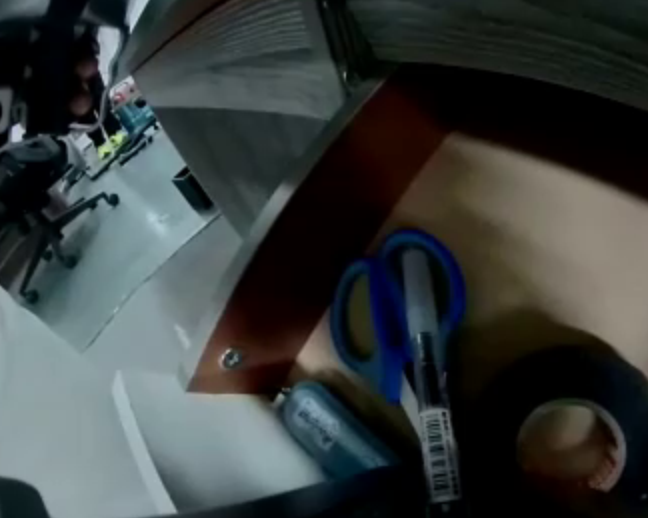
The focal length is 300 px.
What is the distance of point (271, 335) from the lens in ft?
0.500

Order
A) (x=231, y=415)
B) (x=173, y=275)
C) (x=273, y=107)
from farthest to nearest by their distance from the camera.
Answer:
(x=173, y=275) → (x=273, y=107) → (x=231, y=415)

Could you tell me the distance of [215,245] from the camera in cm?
95.4

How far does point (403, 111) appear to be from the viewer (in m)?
0.139

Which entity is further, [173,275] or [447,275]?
[173,275]

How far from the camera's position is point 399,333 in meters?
0.128

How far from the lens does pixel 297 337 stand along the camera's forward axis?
6.42 inches

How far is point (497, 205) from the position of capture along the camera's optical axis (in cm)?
12.9

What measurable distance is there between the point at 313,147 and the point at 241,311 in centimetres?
7.4

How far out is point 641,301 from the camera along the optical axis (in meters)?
0.073

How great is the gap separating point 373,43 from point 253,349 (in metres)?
0.147

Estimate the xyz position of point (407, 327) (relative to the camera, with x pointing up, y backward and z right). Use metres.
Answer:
(-0.029, -0.125, 0.035)

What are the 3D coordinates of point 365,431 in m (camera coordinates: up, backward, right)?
(-0.072, -0.116, 0.013)

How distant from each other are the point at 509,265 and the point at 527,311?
0.023m

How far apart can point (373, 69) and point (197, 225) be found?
928 millimetres

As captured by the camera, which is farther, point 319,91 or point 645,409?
point 319,91

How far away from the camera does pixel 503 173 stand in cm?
13.3

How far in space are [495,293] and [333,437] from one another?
0.312 feet

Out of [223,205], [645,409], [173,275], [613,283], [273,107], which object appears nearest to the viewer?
[645,409]

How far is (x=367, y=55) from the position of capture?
129mm

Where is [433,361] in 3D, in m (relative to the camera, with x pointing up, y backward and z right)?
(-0.038, -0.104, 0.039)

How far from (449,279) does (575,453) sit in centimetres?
8.8

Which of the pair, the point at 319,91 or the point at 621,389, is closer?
the point at 621,389
